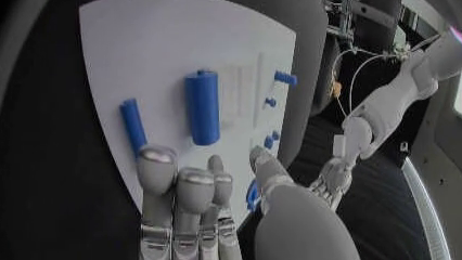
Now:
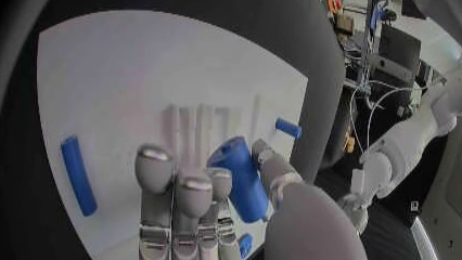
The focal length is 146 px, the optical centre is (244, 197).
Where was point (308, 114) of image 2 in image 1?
[297, 64]
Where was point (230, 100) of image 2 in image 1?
[241, 59]
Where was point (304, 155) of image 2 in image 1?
[296, 103]
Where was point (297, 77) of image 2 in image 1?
[287, 33]
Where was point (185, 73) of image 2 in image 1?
[210, 40]
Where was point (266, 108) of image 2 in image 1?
[266, 64]
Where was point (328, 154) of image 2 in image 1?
[316, 102]
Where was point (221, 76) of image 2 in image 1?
[234, 41]
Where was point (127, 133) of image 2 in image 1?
[168, 94]
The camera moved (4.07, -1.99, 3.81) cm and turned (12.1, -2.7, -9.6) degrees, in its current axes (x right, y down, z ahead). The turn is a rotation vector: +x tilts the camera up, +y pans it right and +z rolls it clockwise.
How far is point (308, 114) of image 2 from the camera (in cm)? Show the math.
In image 1: (297, 64)
Lens distortion: too large to triangulate
Estimated depth ~ 32.1 cm
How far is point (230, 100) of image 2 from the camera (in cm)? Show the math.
In image 1: (241, 59)
Lens distortion: too large to triangulate
Estimated depth ~ 14.7 cm
